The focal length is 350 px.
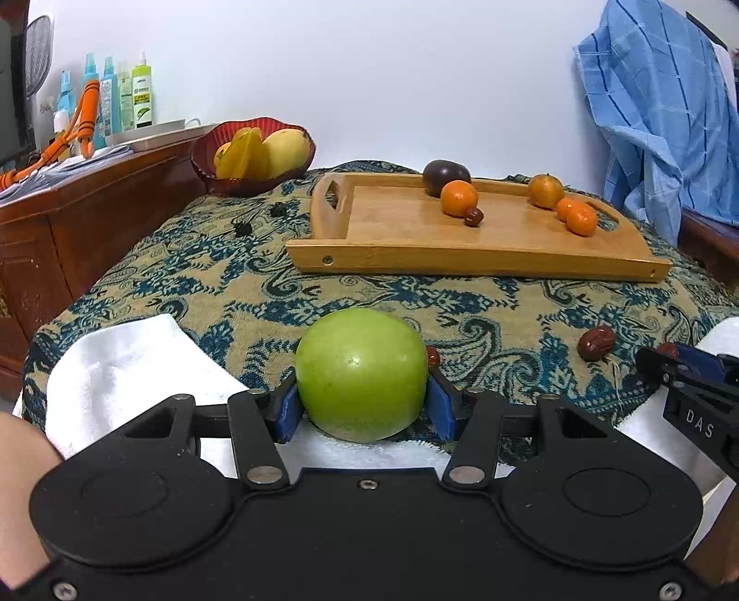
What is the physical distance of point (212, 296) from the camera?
0.248m

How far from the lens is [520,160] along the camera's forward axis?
0.745 meters

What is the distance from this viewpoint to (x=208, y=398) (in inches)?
6.33

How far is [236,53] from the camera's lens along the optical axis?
0.612 meters

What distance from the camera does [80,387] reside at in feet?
0.424

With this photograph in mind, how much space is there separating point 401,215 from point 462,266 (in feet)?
0.407

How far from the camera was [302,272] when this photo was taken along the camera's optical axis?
27.0 centimetres

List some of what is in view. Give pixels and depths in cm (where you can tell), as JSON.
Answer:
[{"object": "wooden cabinet", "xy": [69, 208]}, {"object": "green apple", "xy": [360, 375], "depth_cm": 11.5}, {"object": "red bowl", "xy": [245, 187], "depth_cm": 49.4}, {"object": "white towel", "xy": [125, 365], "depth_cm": 16.5}]

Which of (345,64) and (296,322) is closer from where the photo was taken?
(296,322)

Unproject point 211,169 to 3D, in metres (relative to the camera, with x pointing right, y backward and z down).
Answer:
(-0.262, -0.514, -0.205)

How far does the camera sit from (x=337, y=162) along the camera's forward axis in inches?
29.62

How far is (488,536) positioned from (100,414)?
0.593 ft

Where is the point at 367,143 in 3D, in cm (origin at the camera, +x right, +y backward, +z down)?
(0.0, -73.4, -33.5)

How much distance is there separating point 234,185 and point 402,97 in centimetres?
43.4

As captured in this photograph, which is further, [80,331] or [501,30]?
[501,30]

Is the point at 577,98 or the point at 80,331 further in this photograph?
the point at 577,98

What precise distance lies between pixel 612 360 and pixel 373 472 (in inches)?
8.47

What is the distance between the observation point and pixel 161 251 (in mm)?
334
